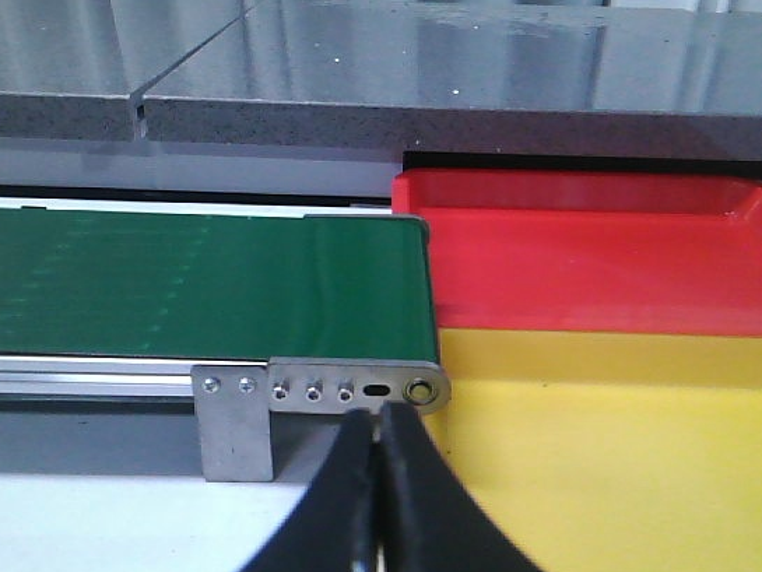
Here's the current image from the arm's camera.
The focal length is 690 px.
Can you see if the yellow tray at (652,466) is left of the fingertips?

no

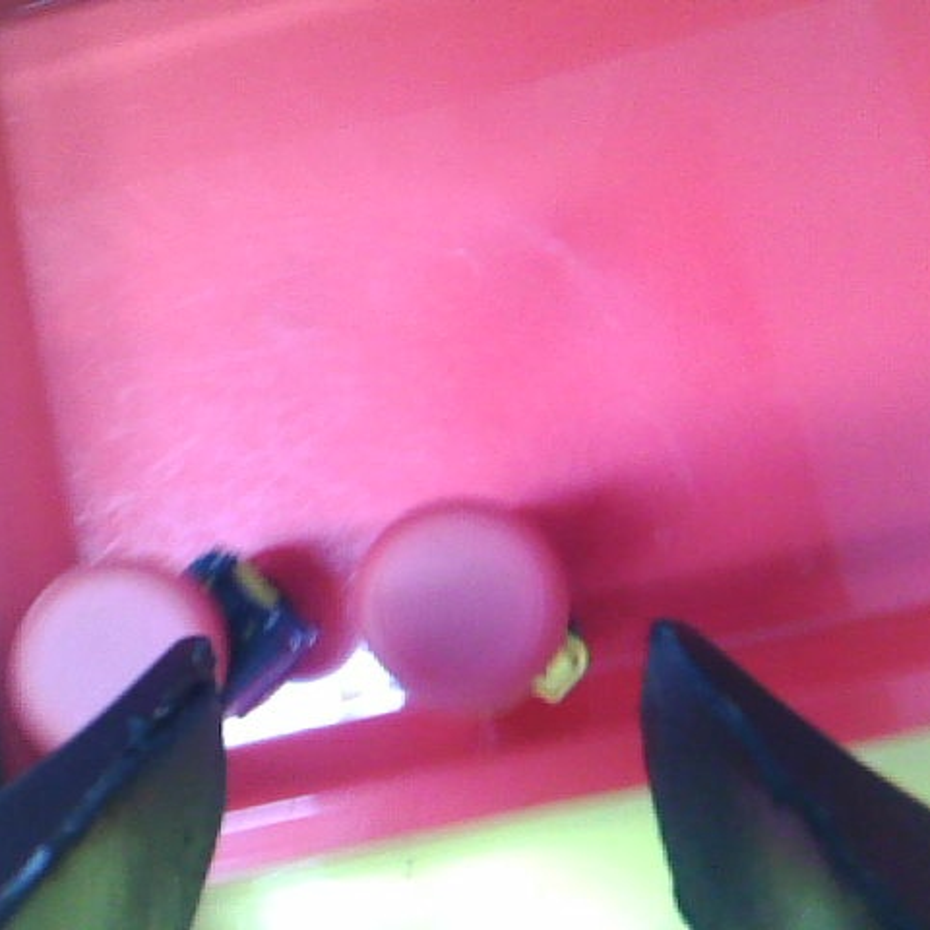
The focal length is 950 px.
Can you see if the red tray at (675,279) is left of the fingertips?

no

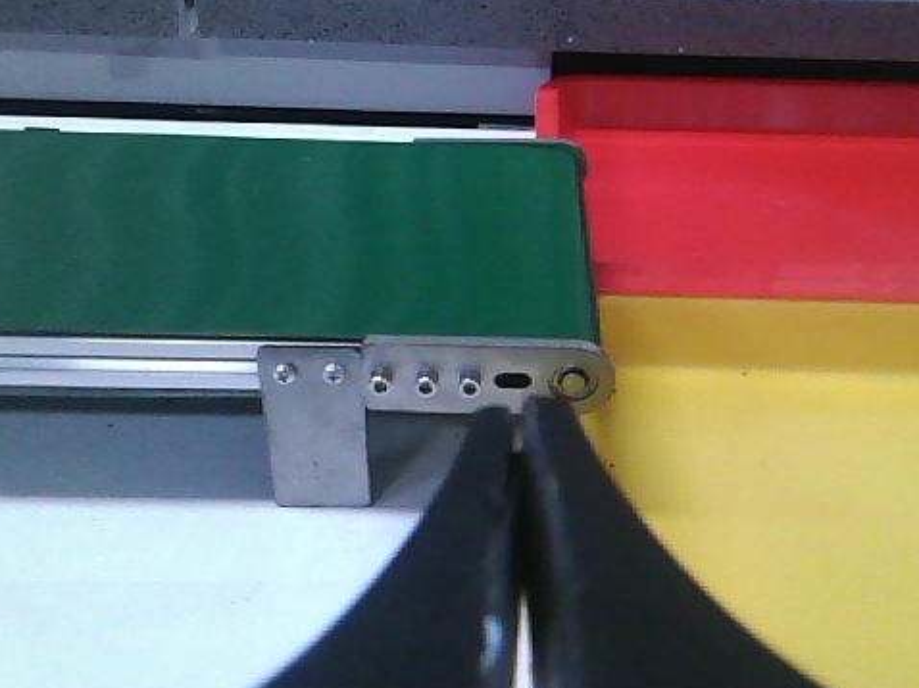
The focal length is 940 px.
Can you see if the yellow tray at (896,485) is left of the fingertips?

no

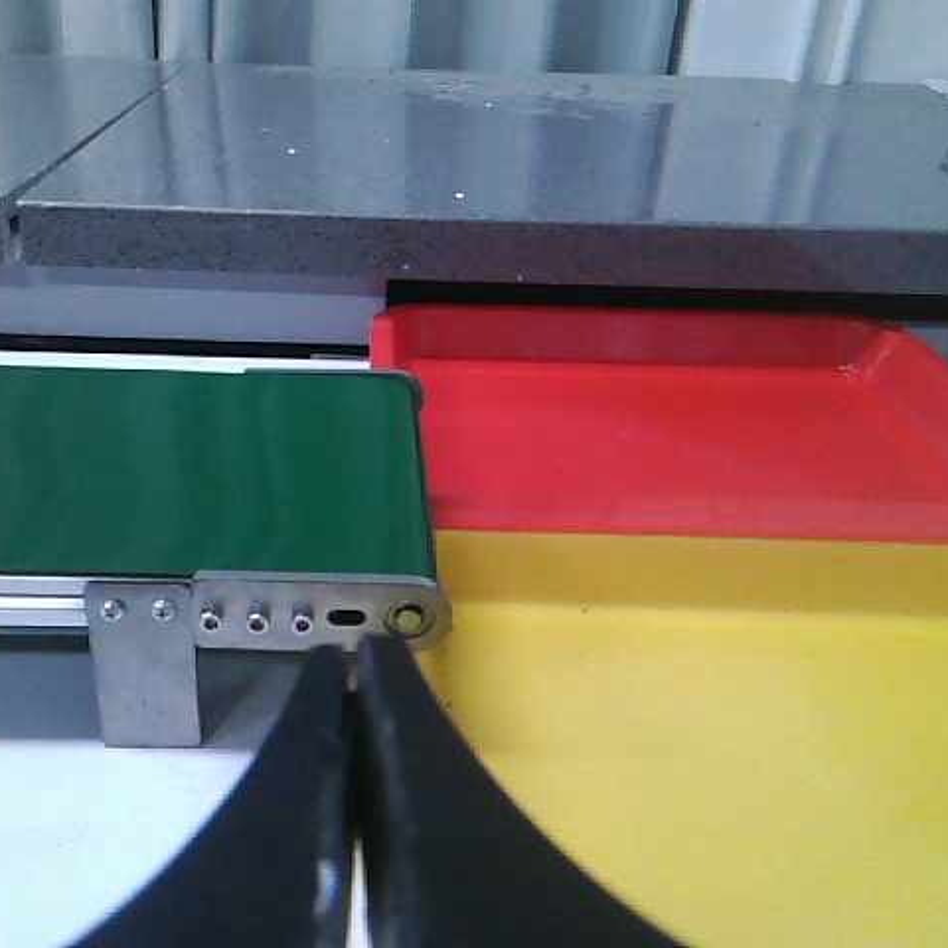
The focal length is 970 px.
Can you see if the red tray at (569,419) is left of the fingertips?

no

